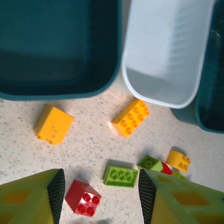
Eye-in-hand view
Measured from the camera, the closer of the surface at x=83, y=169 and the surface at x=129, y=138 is the surface at x=83, y=169.
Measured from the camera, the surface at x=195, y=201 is 7.0 cm away.
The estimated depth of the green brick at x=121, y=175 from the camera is 31.5 cm.
